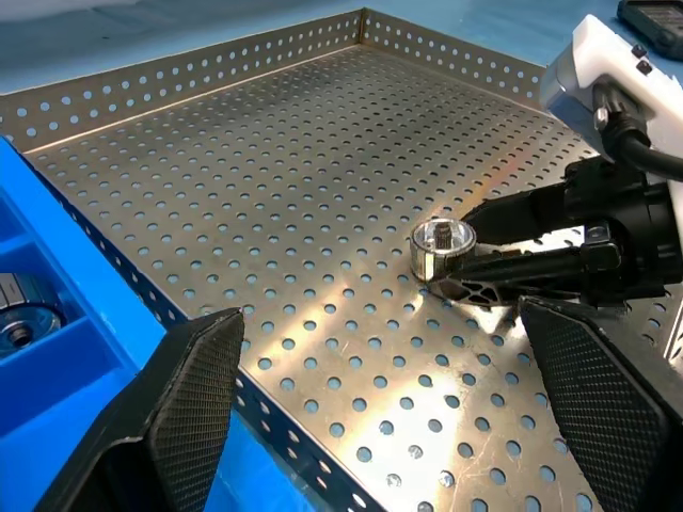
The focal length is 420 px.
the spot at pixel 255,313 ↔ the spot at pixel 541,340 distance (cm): 15.0
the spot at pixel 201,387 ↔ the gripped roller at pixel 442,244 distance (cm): 18.4
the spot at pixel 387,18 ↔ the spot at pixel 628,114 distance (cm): 41.0
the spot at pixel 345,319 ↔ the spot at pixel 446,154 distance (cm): 19.0
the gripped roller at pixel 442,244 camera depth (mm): 237
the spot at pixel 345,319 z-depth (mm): 218
